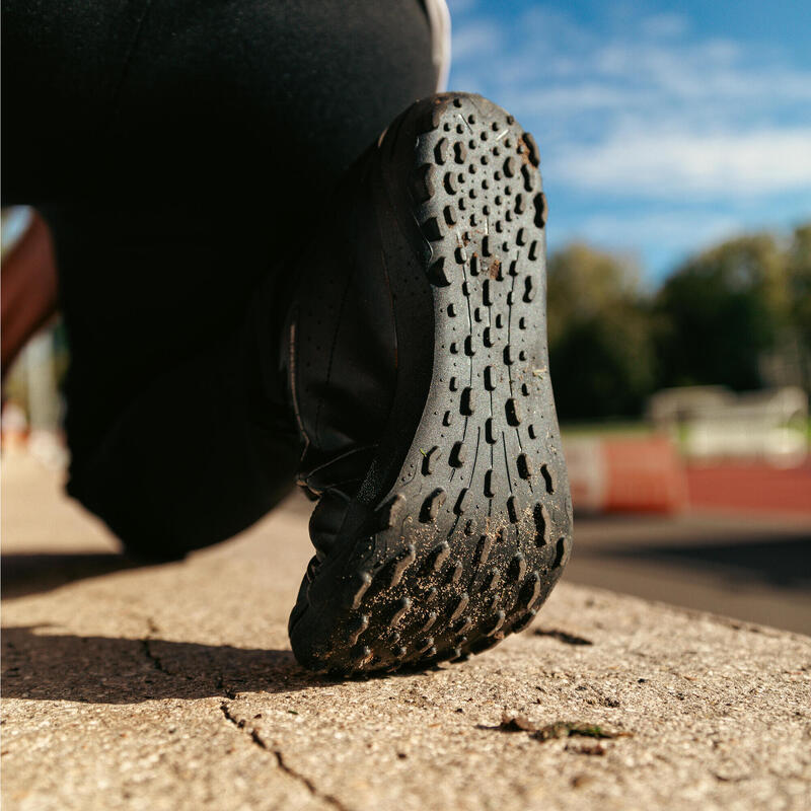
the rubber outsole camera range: 558 millimetres
